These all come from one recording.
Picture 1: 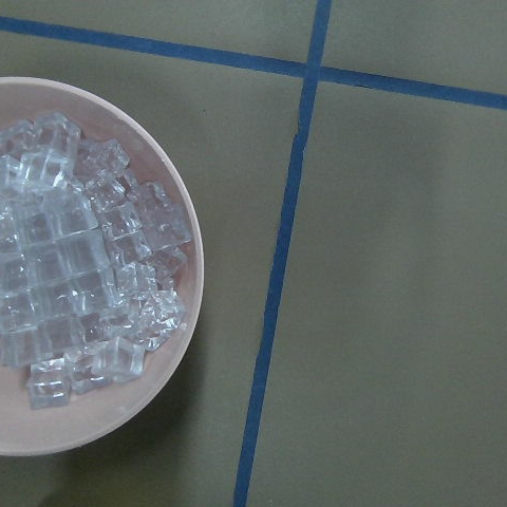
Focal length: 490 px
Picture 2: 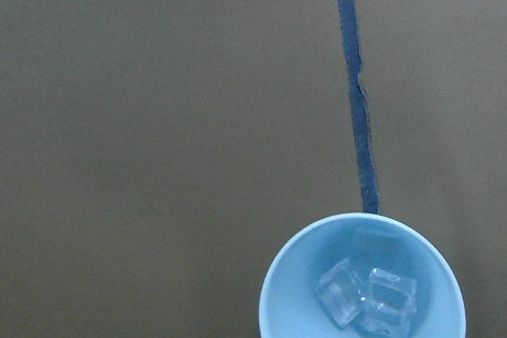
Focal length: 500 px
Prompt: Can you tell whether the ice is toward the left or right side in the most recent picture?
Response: right

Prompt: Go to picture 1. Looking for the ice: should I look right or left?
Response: left

